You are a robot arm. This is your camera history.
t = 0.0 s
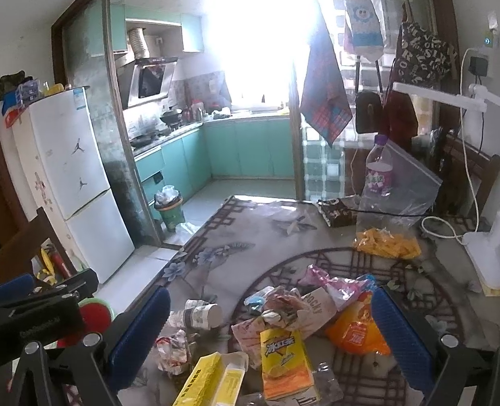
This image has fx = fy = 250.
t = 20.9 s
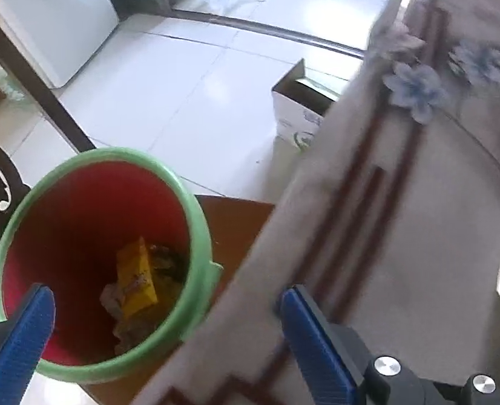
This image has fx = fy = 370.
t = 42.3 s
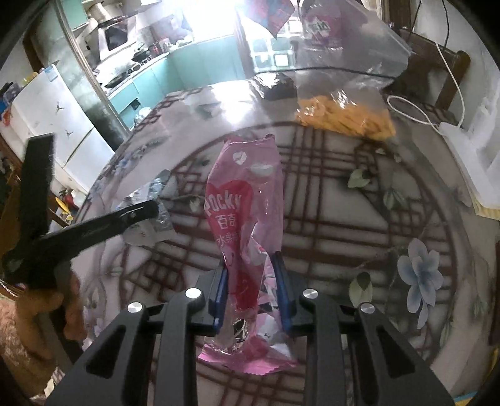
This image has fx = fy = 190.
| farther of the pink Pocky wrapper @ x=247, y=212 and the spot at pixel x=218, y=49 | The spot at pixel x=218, y=49. |
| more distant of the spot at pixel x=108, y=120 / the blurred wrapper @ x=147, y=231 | The spot at pixel x=108, y=120. |
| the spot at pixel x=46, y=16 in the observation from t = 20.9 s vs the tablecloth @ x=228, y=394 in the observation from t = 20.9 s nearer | The tablecloth @ x=228, y=394 in the observation from t = 20.9 s. |
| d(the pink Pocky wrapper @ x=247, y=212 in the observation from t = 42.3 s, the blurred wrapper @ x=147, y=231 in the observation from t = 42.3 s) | 0.14 meters. |
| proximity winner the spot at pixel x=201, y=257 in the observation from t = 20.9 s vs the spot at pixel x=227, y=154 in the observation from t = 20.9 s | The spot at pixel x=201, y=257 in the observation from t = 20.9 s. |
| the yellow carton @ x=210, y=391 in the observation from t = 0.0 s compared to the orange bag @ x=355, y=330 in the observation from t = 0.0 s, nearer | The yellow carton. |
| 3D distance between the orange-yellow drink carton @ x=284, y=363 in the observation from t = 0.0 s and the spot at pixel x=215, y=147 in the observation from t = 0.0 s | 2.90 meters. |
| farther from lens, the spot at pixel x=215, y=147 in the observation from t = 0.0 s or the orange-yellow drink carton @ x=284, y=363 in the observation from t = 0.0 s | The spot at pixel x=215, y=147 in the observation from t = 0.0 s. |
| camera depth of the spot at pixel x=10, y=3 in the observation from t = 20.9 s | 1.02 meters. |
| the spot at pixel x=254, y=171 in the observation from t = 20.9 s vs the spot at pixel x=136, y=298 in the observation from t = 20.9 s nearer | The spot at pixel x=136, y=298 in the observation from t = 20.9 s. |
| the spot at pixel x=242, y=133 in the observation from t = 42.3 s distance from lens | 0.30 meters. |
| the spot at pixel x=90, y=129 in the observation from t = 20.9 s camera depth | 1.30 meters. |
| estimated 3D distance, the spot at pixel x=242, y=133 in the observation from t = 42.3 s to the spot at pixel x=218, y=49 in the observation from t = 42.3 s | 2.35 meters. |
